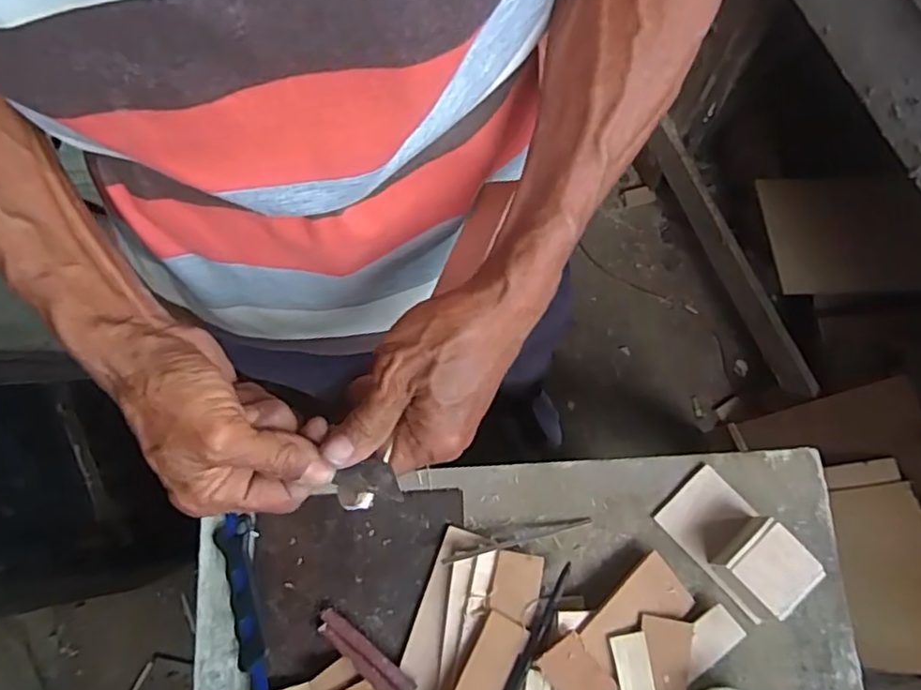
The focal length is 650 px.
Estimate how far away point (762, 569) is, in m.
0.540
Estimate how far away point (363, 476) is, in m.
0.326
